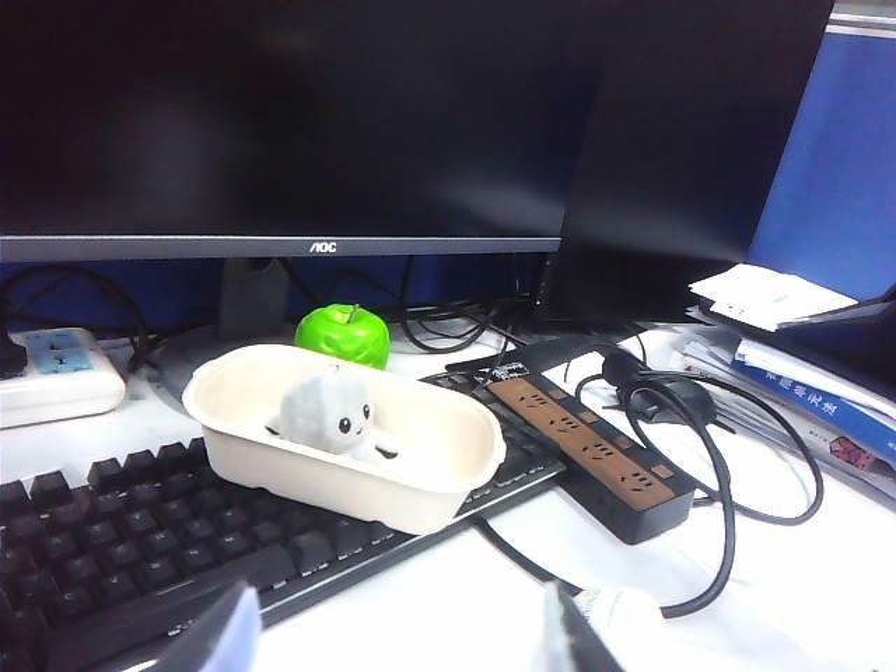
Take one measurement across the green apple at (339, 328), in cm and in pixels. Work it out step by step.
Real span ≈ 7.4 cm
Edge pixels: (302, 318), (388, 342)
Span in pixels = √((388 - 302)² + (342 - 318)²) = 89 px
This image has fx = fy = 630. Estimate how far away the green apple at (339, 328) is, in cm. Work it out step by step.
Depth = focal length × real span / span in pixels = 630 × 7.4 / 89 = 52.4 cm
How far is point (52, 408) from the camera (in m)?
0.456
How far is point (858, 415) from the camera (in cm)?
62.2
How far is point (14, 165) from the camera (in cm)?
36.7
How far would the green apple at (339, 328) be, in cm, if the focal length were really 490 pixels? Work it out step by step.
Depth = focal length × real span / span in pixels = 490 × 7.4 / 89 = 40.7 cm
